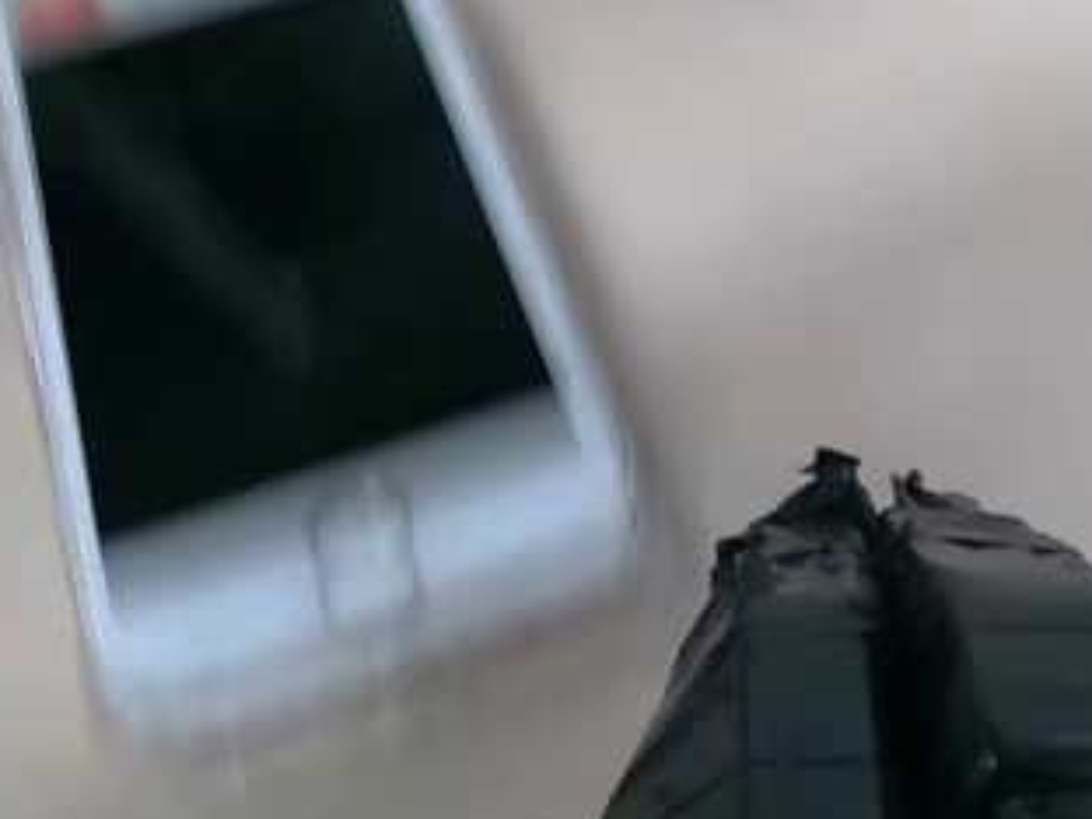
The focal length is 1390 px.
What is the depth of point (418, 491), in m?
0.15
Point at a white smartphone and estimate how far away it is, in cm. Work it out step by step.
Location: (341, 456)
Endpoints: (28, 342), (534, 212)
Size in the image = √((534 - 28)² + (342 - 212)²) = 522 px
True size ≈ 5.9 cm
Depth = focal length × true size / size in the image = 1390 × 5.9 / 522 = 15.7 cm
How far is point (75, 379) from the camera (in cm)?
15.3
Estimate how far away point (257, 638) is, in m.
0.14
